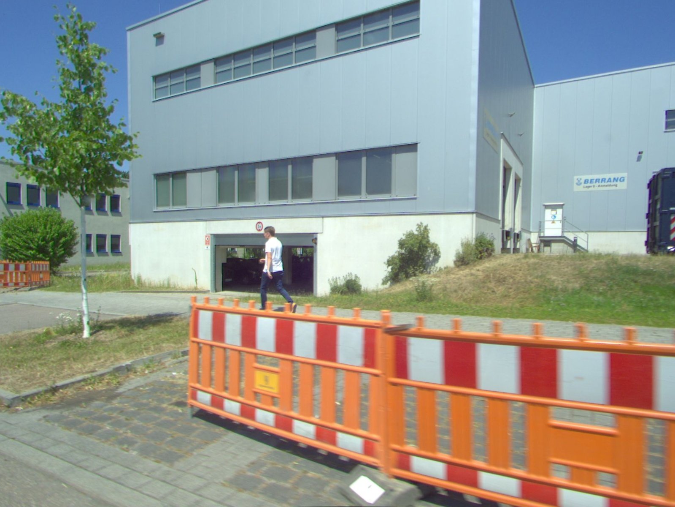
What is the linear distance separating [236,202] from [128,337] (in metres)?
12.4

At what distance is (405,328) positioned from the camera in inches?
289

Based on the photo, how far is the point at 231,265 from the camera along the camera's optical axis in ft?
81.8

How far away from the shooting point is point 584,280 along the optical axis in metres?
10.3

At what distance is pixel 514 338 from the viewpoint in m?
6.27

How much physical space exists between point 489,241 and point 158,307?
9990 mm

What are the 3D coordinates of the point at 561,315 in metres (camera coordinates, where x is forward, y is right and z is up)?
(7.79, 4.28, -1.14)

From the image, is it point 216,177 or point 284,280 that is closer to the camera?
point 284,280

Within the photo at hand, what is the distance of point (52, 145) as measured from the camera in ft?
21.5

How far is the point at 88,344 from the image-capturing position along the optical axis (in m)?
6.44

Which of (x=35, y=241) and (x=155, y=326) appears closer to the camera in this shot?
(x=155, y=326)

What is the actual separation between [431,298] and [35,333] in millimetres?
7988

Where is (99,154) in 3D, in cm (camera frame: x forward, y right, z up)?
(711, -402, 161)

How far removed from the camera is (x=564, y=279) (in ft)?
34.2

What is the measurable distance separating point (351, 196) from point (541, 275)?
7.49 meters

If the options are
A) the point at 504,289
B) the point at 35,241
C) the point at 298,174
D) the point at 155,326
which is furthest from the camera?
the point at 35,241

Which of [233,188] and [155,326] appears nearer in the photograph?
[155,326]

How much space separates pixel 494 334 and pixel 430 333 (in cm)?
100

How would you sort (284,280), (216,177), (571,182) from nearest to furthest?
(284,280) < (216,177) < (571,182)

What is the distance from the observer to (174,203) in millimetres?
21113

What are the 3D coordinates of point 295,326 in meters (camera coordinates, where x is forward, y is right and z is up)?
(7.70, -0.78, -1.30)

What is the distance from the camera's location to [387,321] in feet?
26.3

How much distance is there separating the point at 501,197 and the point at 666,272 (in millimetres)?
8484
